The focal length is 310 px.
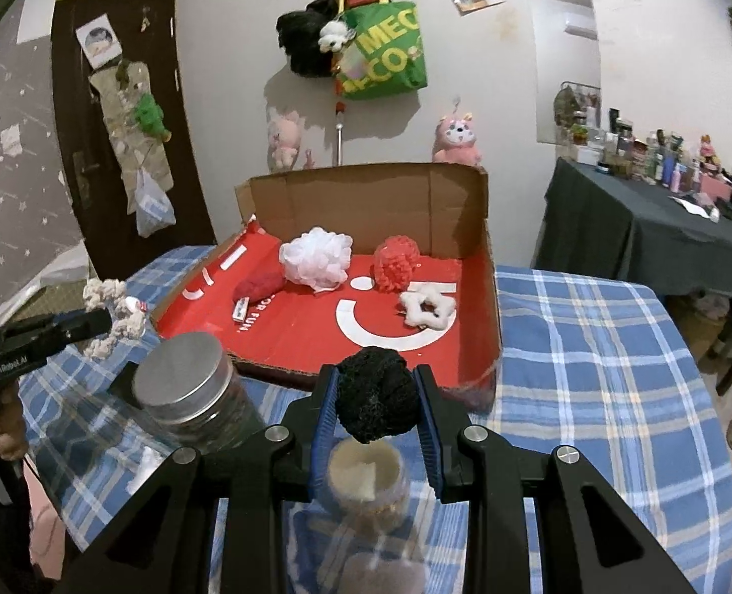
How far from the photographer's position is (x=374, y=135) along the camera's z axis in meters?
1.193

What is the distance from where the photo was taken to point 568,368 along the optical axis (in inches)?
9.73

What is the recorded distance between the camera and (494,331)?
215mm

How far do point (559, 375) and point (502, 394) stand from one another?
6.4 centimetres

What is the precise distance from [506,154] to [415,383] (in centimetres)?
127.5

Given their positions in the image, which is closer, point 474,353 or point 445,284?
point 474,353

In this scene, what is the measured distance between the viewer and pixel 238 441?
0.148m

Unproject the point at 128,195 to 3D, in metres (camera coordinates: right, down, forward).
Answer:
(-1.111, -0.467, 1.074)

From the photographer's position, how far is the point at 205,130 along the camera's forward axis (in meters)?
1.368

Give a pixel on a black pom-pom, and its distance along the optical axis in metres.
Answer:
(376, 402), 0.102 metres

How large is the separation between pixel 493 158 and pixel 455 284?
0.995 m

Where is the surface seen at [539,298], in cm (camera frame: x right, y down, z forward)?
(21.5, 0.2, 34.2)

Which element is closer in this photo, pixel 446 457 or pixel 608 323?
pixel 446 457

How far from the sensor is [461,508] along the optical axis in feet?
0.546

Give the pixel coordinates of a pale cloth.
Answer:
[376,587]

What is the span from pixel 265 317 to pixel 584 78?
1383 mm

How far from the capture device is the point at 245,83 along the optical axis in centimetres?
116.6

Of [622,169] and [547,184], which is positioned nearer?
[622,169]

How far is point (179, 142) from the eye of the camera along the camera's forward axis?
1334 mm
